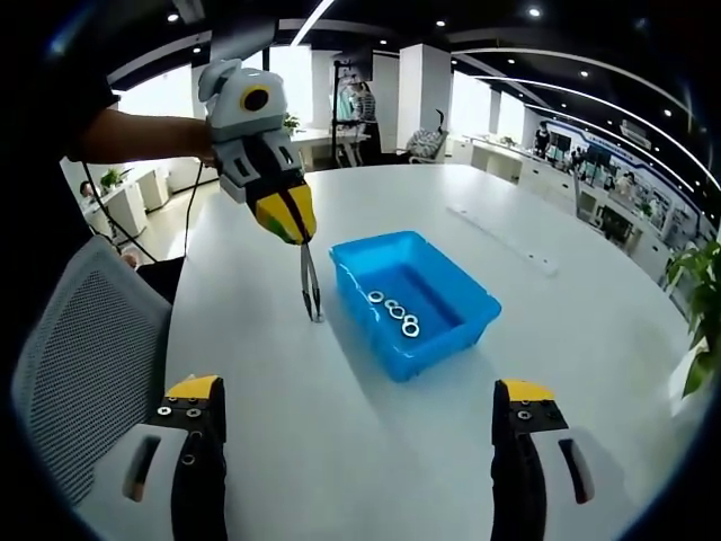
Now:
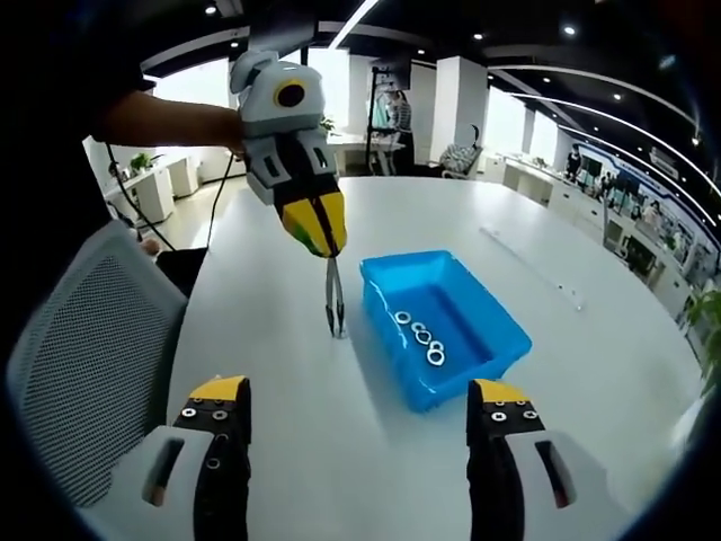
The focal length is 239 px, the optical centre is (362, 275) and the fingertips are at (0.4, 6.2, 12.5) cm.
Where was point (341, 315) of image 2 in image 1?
[317, 300]
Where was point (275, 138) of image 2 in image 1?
[242, 140]
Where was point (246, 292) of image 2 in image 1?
[225, 292]
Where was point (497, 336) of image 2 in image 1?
[467, 304]
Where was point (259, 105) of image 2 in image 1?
[227, 111]
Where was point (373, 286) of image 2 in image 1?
[344, 269]
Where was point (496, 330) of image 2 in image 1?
[466, 299]
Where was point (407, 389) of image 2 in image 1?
[385, 361]
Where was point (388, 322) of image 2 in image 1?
[360, 301]
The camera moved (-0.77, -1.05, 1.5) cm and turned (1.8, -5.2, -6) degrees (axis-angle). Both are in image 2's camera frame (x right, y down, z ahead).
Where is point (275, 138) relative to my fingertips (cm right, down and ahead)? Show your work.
Match in image 1: (242, 140)
Lens distortion: too large to triangulate
Depth ≈ 17.8 cm
Right of the camera ≈ -7.8 cm
Down from the camera ≈ -12.3 cm
Offset = (right, down, depth) − fingertips = (-7.8, -12.3, 17.8) − (0.4, 6.2, 12.5) = (-8.2, -18.5, 5.3) cm
Between the fingers? no
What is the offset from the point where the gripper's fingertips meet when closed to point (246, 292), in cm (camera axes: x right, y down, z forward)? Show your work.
Match in image 1: (225, 292)
Lens distortion: too large to triangulate
Depth ≈ 29.0 cm
Right of the camera ≈ -15.4 cm
Down from the camera ≈ 2.3 cm
Offset = (right, down, depth) − fingertips = (-15.4, 2.3, 29.0) − (0.4, 6.2, 12.5) = (-15.8, -3.9, 16.5) cm
Between the fingers? no
